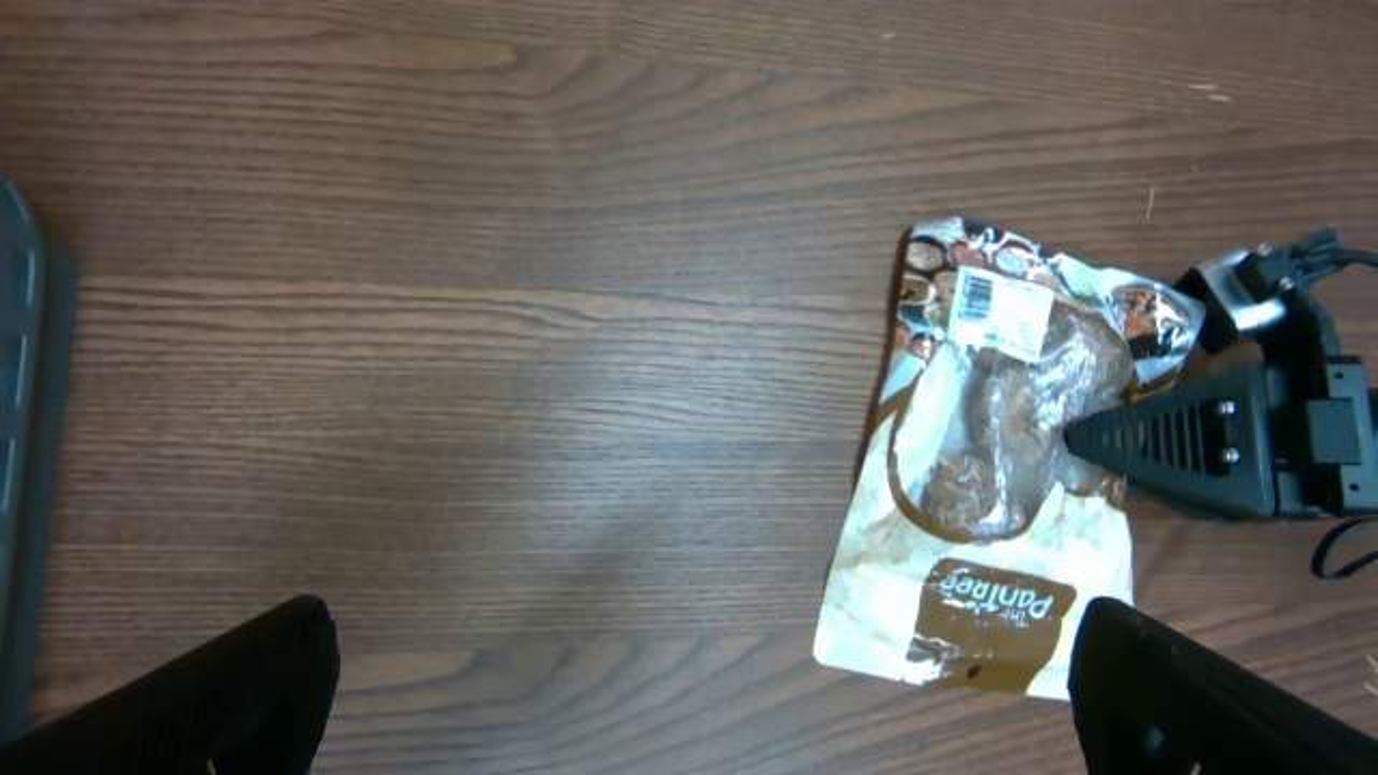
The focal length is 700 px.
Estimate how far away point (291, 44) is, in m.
0.321
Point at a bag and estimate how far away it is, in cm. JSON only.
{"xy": [980, 517], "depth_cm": 34.6}
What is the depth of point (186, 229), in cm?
30.4
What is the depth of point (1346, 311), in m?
0.421
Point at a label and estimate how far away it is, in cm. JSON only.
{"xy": [1002, 317], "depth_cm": 35.4}
